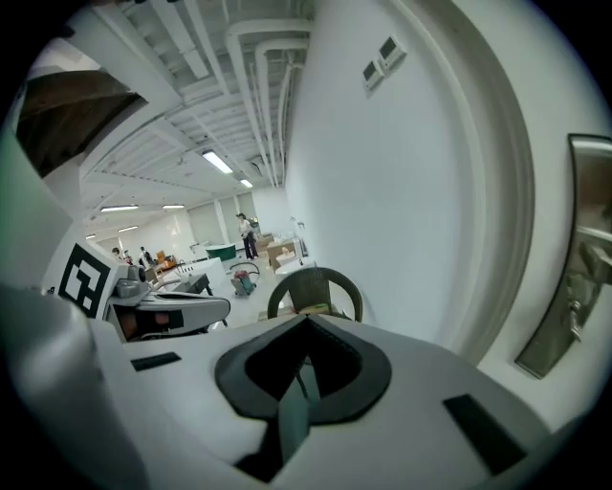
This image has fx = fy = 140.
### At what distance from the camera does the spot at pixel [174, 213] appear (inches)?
Roughly 160.8 inches.

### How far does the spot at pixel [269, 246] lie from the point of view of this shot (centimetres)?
Roughly 331.9 centimetres.

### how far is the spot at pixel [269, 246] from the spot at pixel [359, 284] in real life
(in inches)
Roughly 107.8 inches.

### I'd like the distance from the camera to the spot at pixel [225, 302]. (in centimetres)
Roughly 14.8 centimetres.

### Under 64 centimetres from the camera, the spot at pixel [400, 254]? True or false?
True.

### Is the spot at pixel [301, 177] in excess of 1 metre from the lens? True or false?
True.

